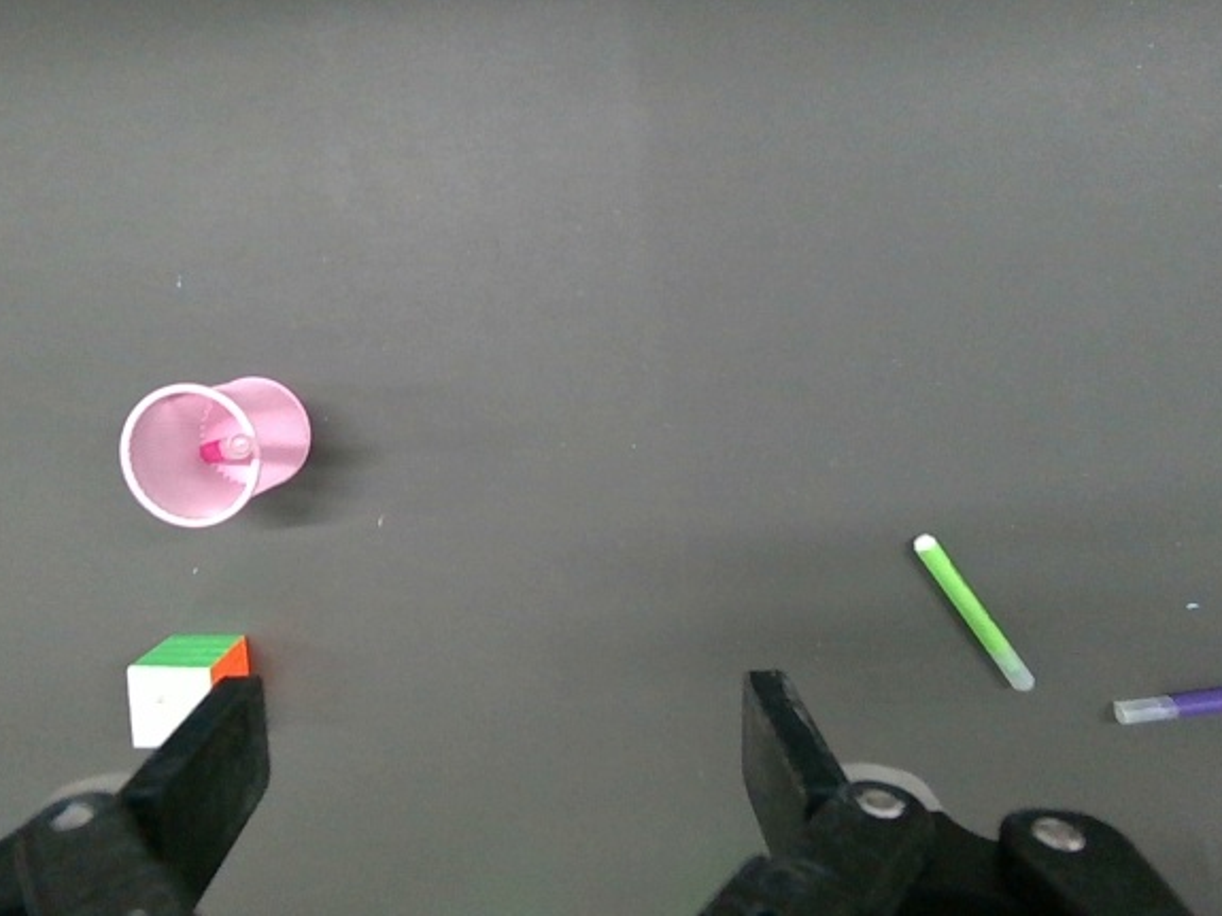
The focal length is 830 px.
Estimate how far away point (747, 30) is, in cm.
54.4
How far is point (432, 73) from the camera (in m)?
0.562
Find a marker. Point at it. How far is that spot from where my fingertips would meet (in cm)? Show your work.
Where the fingertips would meet: at (507, 726), depth ≈ 16.4 cm
Marker: at (927, 549), depth ≈ 56.8 cm
Ahead = object depth − fingertip depth = 56.8 − 16.4 = 40.4 cm
Right of the fingertips ≈ 26.6 cm
Down from the fingertips ≈ 3.1 cm
Total distance = √(ahead² + right² + down²) = √(40.4² + 26.6² + 3.1²) = 48.5 cm
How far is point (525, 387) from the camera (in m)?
0.585
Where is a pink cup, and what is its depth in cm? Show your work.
Pixel: (200, 449)
Edge pixels: (122, 461), (308, 443)
Span in the image = √((308 − 122)² + (461 − 443)²) = 187 px
Actual span ≈ 12.0 cm
Depth = focal length × actual span ÷ span in the image = 830 × 12.0 ÷ 187 = 53.3 cm
